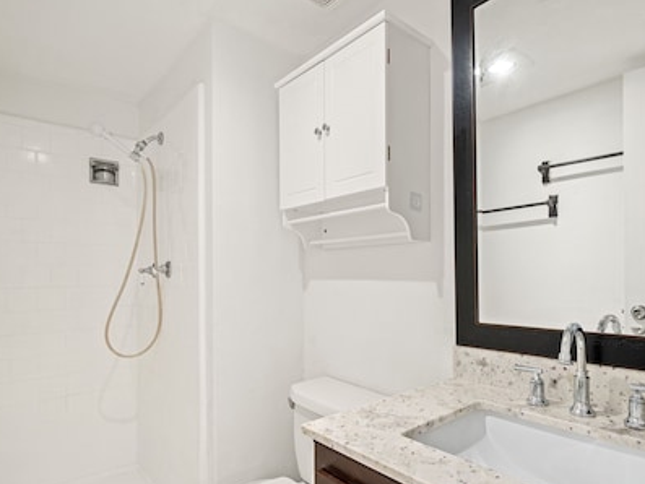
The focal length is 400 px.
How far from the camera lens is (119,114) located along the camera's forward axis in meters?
2.73

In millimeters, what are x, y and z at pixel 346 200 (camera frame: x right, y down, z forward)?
(107, -150, 1534)

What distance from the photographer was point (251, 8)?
70.5 inches

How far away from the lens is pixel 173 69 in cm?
230

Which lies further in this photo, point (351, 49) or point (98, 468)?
point (98, 468)

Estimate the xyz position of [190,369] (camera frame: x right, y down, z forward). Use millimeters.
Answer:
(-585, 594, 1842)

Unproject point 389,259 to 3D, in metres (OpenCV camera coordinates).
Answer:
(0.28, 0.08, 1.56)

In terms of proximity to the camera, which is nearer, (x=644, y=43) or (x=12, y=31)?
(x=644, y=43)

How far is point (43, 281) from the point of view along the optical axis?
247 centimetres

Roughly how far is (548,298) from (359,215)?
0.77 m

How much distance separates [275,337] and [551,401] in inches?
49.1

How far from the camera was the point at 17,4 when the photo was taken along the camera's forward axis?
1869 mm

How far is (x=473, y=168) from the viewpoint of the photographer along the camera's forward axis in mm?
1269

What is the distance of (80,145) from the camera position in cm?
263

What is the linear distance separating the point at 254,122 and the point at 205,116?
0.68ft

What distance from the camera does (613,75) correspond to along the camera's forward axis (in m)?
0.99

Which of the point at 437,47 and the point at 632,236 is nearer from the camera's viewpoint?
the point at 632,236

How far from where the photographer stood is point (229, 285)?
1785 mm

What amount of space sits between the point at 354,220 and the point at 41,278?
6.40ft

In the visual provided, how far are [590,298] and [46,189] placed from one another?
2.79 meters

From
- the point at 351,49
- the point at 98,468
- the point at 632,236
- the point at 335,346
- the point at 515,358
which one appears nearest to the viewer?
the point at 632,236

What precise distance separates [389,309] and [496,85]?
867 millimetres

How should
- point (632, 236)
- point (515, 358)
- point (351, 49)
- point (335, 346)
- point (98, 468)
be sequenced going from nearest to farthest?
1. point (632, 236)
2. point (515, 358)
3. point (351, 49)
4. point (335, 346)
5. point (98, 468)
